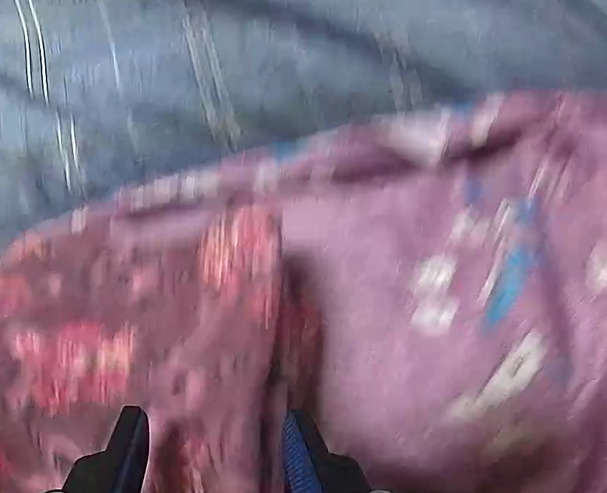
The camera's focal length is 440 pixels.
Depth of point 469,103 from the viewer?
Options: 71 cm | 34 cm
34 cm
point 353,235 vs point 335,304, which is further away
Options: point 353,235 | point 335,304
point 353,235
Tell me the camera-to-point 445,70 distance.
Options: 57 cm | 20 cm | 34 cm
34 cm
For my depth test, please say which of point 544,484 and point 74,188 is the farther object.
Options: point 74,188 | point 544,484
point 74,188
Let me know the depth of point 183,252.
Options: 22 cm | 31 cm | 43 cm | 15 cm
22 cm
